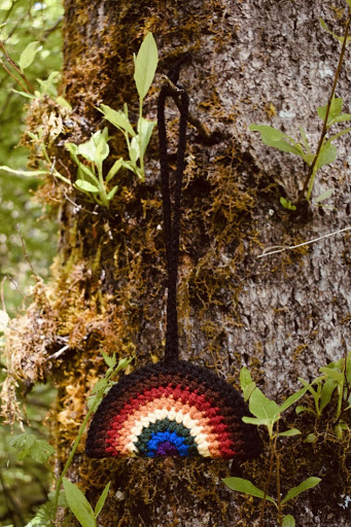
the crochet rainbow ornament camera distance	38.9 centimetres
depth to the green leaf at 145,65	41.1 centimetres
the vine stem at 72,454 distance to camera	40.4 centimetres
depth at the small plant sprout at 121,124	41.9 centimetres
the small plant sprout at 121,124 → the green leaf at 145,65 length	3.6 centimetres
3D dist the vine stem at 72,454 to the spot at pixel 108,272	12.0 centimetres
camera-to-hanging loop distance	41.3 centimetres
